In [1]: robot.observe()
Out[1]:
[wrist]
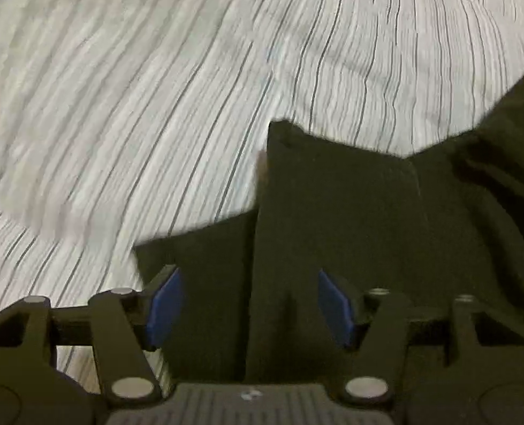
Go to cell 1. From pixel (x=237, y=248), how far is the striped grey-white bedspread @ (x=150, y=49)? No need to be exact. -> Roughly 0.16 m
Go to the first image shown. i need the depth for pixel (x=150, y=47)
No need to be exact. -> Roughly 0.27 m
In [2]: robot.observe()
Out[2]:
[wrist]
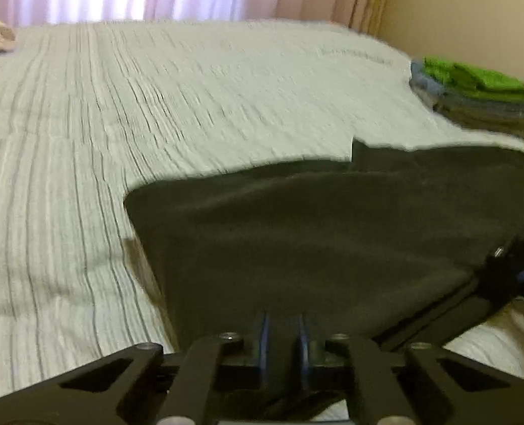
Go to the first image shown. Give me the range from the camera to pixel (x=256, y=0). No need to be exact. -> Roughly 0.30 m
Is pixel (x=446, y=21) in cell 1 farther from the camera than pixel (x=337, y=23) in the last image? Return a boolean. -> False
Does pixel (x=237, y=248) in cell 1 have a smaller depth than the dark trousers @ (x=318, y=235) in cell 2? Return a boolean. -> True
